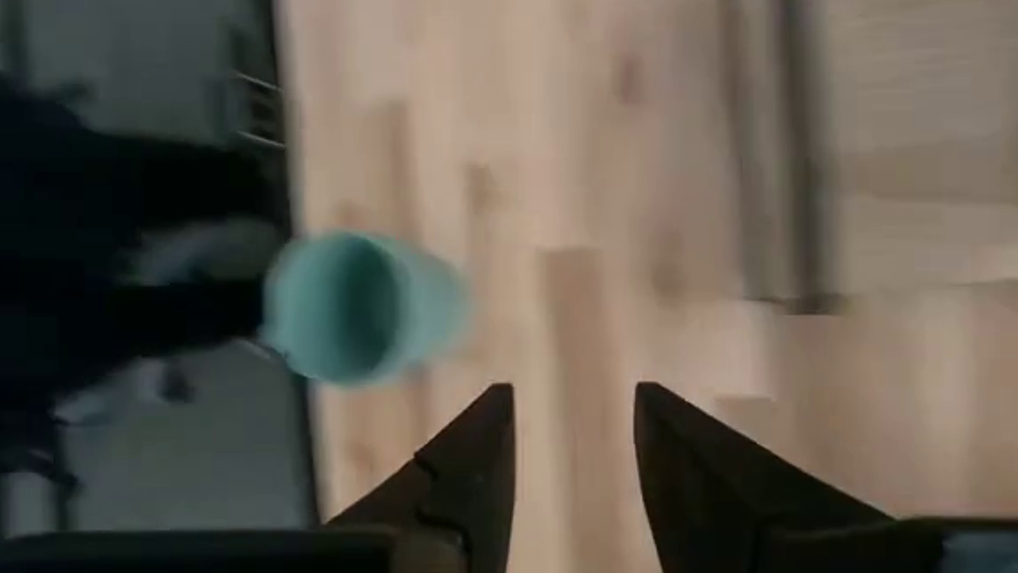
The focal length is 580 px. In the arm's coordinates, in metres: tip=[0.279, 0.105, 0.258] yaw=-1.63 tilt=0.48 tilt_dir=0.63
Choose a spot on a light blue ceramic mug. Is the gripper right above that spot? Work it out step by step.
Light blue ceramic mug: pixel (367, 301)
Spot straight below the gripper: (676, 343)
Gap right in the picture ≈ -0.199 m
Gap up in the picture ≈ 0.026 m
Picture right, in the arm's axes = (cos(yaw), sin(yaw)) = (cos(-1.63), sin(-1.63)) = (-0.059, -0.998)
Picture up, in the arm's axes = (-sin(yaw), cos(yaw)) = (0.998, -0.059)
Move = gap right × picture right + gap up × picture up = -0.199 × (-0.059, -0.998) + 0.026 × (0.998, -0.059) = (0.038, 0.197) m
New position = tip + move = (0.279, 0.105) + (0.038, 0.197) = (0.317, 0.302) m
Distance to move = √(0.038² + 0.197²) = 0.201 m
Lined up (within 0.02 m)? 0.201 ≥ 0.02, so no
